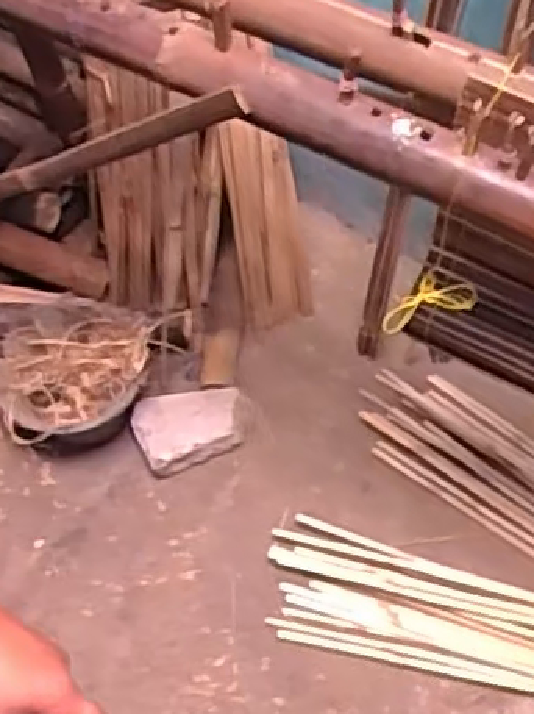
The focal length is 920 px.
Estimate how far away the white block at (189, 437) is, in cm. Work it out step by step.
Opposite edges: (130, 425), (246, 425)
Actual span ≈ 21.2 cm
Span in the image = 246 − 130 = 116 px
Depth = focal length × actual span ÷ span in the image = 920 × 21.2 ÷ 116 = 168.1 cm
